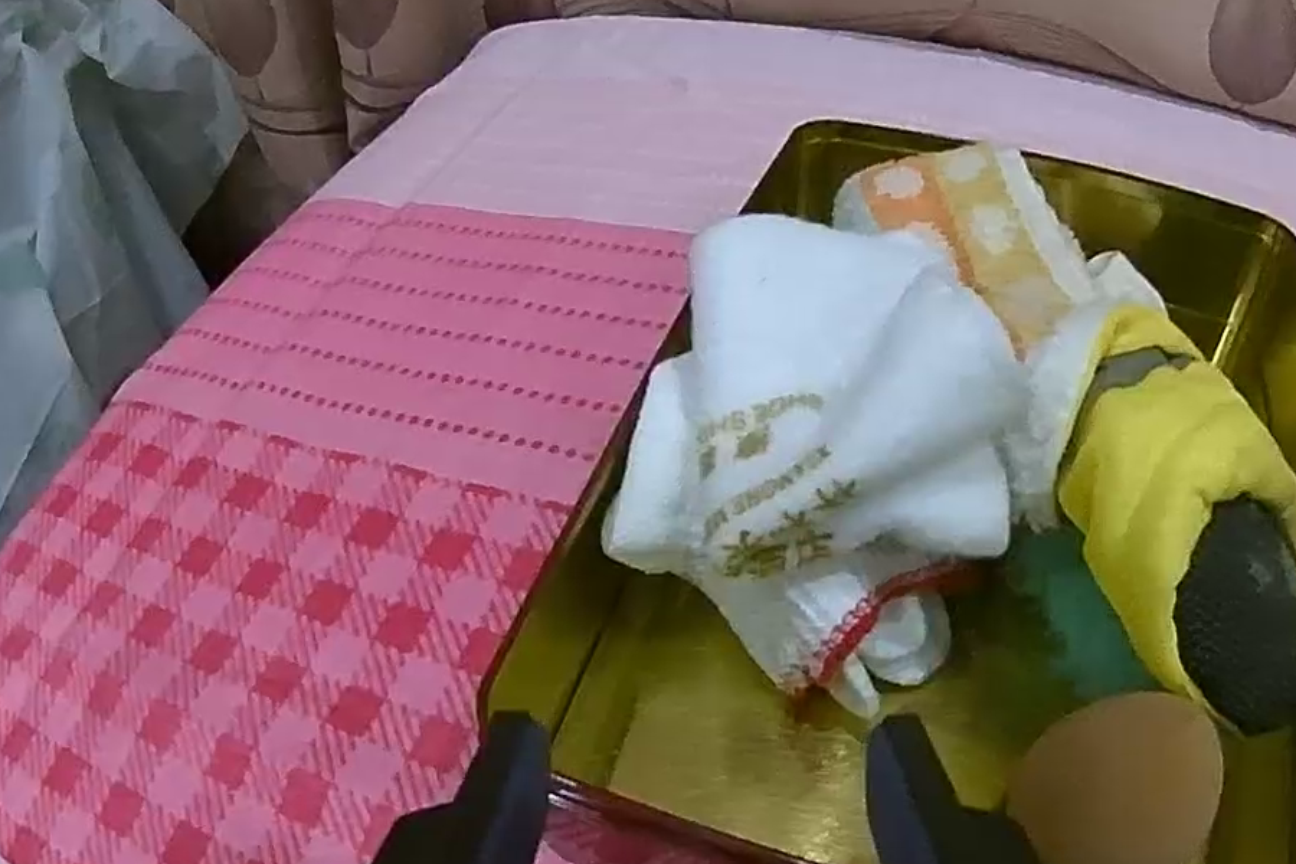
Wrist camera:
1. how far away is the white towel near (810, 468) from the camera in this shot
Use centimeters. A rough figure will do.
15 centimeters.
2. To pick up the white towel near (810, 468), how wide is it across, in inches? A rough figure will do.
3 inches.
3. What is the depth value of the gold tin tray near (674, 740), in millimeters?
197 millimeters.
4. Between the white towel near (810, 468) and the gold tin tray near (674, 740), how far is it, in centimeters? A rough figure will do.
8 centimeters.
